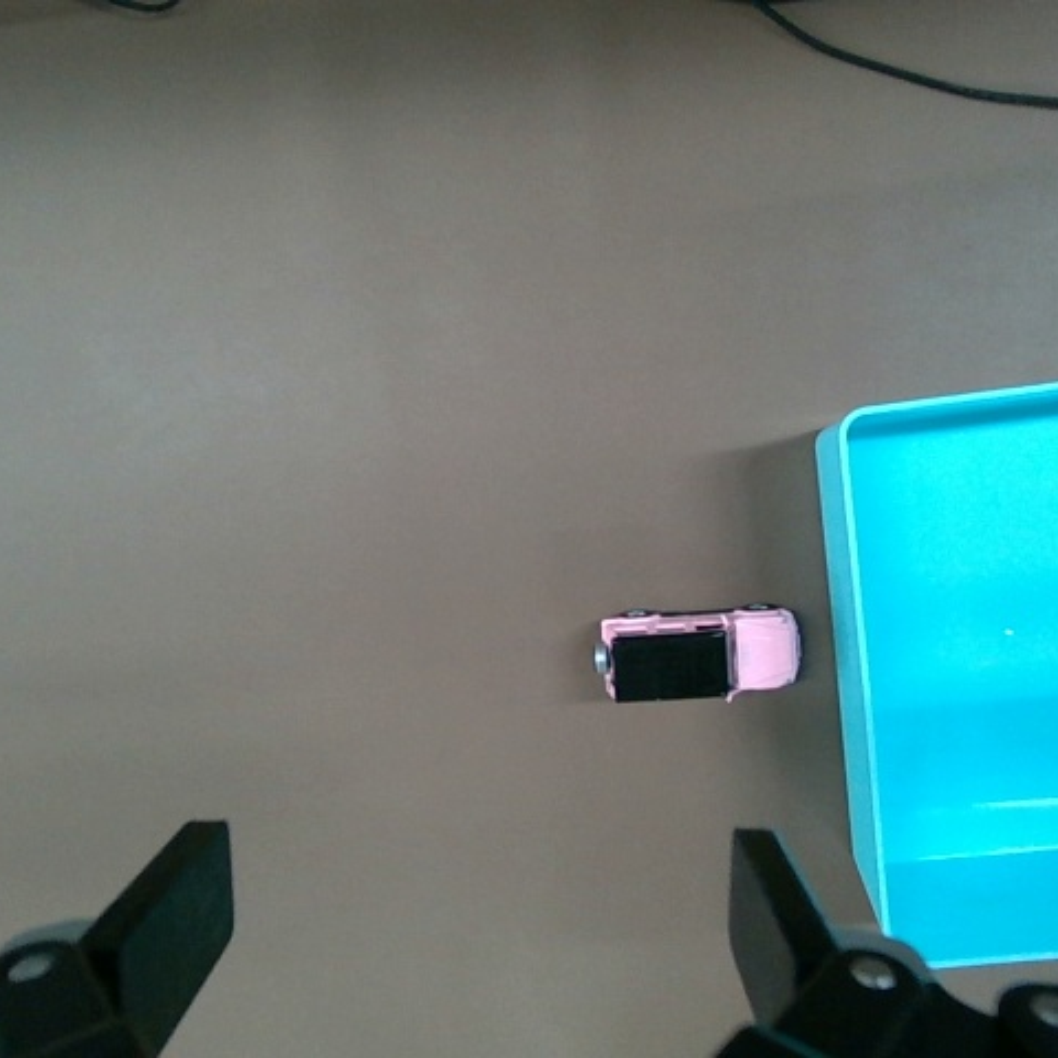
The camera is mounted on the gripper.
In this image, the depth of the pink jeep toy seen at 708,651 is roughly 20.8 inches.
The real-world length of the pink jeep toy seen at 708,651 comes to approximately 5.1 inches.
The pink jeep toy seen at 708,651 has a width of 2.1 inches.
